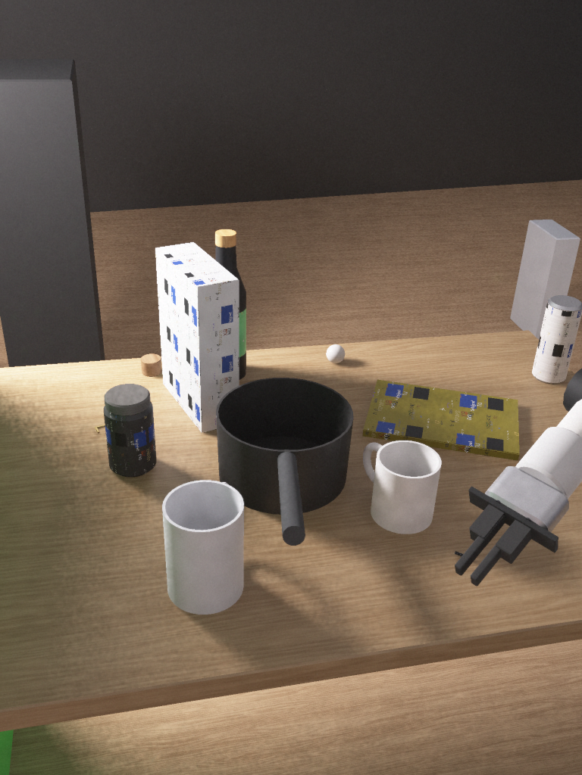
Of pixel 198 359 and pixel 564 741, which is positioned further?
pixel 564 741

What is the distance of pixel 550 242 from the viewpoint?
2899 mm

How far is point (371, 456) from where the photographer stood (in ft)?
3.442

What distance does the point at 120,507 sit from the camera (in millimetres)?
941

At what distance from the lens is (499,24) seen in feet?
14.622

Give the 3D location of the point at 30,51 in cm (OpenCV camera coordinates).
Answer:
(-126.5, -163.7, 378.2)

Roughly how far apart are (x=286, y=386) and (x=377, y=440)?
155 millimetres

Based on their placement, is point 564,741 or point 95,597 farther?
point 564,741

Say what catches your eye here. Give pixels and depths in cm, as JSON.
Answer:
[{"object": "pot", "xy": [283, 427], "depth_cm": 107.0}, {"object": "jar", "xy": [129, 430], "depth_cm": 95.0}]

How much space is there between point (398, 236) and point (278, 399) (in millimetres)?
3200

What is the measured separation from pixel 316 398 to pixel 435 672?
0.935 m

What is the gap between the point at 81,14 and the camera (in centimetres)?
377.2

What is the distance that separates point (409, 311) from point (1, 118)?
195.5cm

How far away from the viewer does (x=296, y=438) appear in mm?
1073

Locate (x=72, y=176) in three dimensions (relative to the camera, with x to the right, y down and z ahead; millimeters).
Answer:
(-512, -494, 1823)

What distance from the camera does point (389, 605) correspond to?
0.820 meters

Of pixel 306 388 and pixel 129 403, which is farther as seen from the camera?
pixel 306 388

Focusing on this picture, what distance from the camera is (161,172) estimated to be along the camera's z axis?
14.015ft
